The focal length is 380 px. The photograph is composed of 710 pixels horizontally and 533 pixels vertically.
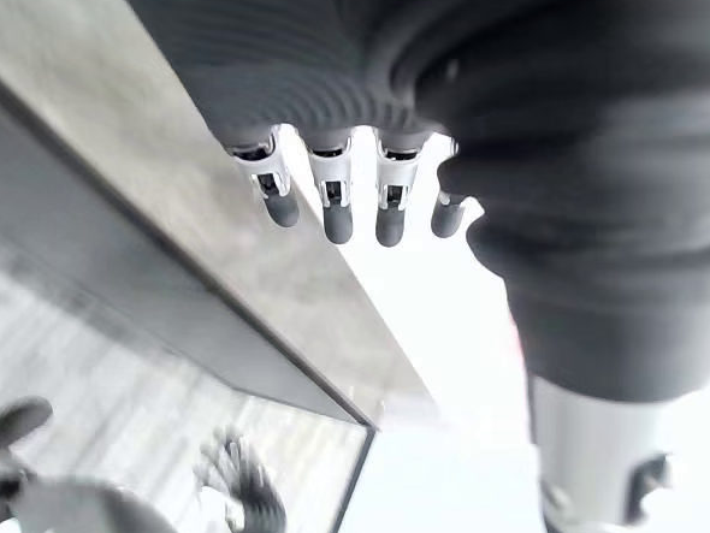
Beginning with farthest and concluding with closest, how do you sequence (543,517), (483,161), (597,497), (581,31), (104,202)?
(104,202) → (543,517) → (597,497) → (483,161) → (581,31)

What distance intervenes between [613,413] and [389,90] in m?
0.089

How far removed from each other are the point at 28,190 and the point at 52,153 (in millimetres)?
159

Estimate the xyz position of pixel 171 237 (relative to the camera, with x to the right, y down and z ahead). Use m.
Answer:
(-0.144, -0.022, 0.306)

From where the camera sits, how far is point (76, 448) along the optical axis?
75.6 cm

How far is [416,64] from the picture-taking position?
60 millimetres

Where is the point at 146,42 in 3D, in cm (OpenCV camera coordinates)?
(-6.8, -7.3, 13.2)

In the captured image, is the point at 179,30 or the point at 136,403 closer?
the point at 179,30

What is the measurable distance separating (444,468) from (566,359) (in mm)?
1588

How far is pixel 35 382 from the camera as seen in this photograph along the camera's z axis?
0.704 meters

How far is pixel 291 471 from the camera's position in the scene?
1.282 metres

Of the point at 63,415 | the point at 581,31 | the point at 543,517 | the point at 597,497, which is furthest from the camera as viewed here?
the point at 63,415

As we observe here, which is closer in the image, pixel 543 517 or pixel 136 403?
pixel 543 517

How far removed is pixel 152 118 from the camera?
6.16 inches

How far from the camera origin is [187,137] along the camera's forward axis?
16.4 centimetres

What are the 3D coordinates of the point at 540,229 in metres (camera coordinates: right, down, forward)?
(0.030, -0.006, 0.059)

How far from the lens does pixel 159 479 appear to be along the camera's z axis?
0.896m

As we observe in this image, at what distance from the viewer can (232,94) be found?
8.7 cm

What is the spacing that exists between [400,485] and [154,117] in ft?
5.283

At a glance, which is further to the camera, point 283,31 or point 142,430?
point 142,430

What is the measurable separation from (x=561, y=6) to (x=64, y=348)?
929 millimetres

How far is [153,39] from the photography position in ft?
0.250

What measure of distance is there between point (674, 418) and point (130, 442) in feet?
3.340
